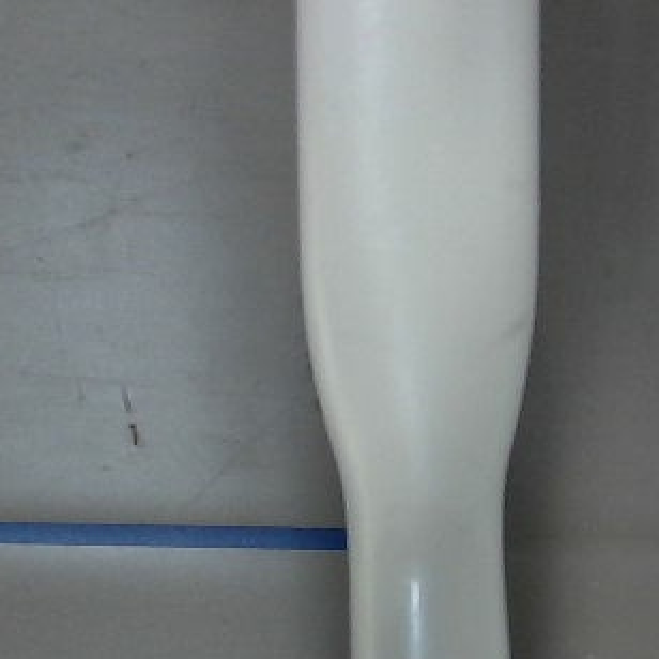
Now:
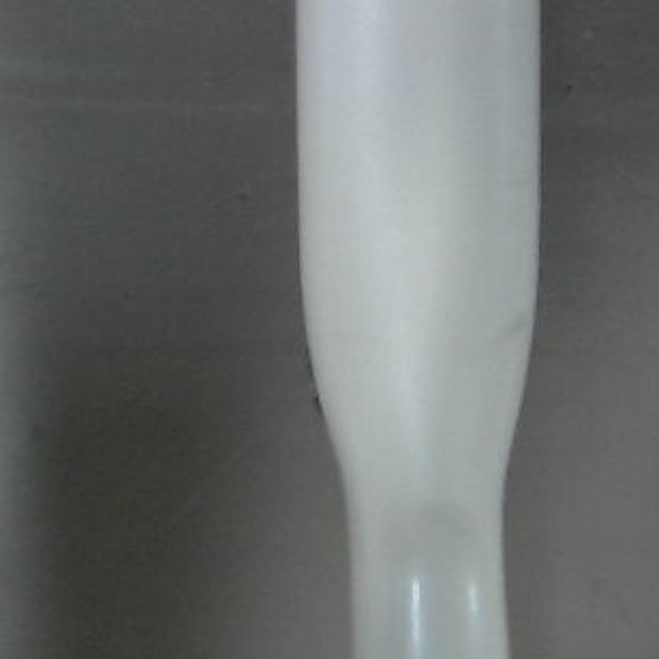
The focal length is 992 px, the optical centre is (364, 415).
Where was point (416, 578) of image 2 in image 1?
moved
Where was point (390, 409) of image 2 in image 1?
moved
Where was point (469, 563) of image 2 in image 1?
moved
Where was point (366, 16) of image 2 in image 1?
moved
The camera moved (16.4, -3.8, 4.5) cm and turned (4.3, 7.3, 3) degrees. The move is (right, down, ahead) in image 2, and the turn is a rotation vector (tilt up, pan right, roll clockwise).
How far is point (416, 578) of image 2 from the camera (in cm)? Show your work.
Match in image 1: it moved, so can't triangulate
Estimated depth ~ 13.7 cm
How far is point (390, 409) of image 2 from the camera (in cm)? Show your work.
Match in image 1: it moved, so can't triangulate
Estimated depth ~ 14.0 cm
